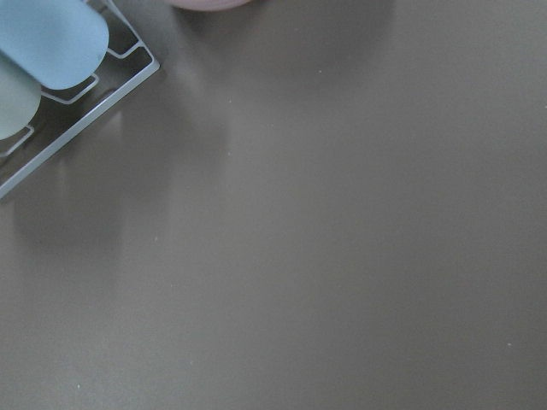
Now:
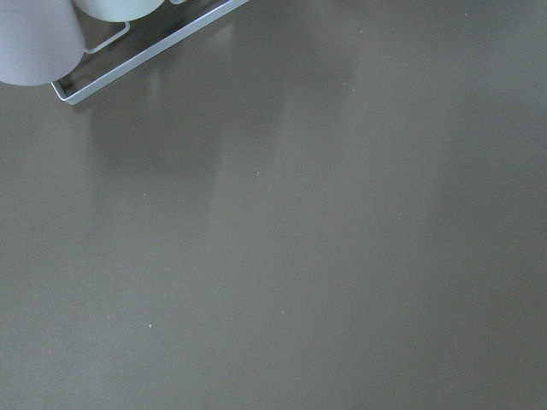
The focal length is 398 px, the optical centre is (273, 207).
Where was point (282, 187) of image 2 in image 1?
[178, 248]
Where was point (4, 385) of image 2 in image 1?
out of view
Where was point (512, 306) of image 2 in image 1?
[399, 335]
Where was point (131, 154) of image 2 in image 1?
[49, 235]
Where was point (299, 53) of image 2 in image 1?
[180, 127]
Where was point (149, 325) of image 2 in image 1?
[78, 386]
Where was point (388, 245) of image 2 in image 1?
[277, 290]
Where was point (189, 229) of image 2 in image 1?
[103, 295]
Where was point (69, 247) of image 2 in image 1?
[7, 322]
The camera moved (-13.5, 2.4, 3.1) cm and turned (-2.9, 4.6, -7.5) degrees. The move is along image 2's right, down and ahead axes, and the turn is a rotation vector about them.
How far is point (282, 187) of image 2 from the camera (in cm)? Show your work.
Same point in image 1: (178, 248)
Lens distortion: small
Without the rotation = (178, 248) rotated by (2.9, -4.6, 7.5) degrees = (141, 213)
Shift in x = 141 - 282 = -141 px
Pixels from centre = 141 - 273 = -132 px
Depth = (focal length * move right - pixels from centre * move ahead) / shift = (398 * (-13.5) - (-132) * 3.1) / (-141) = (-5373 - (-409.2)) / (-141) = -4963.8 / (-141) = 35.2 cm
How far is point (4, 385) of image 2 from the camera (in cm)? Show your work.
Same point in image 1: out of view, so can't triangulate
Estimated depth: about 35.8 cm
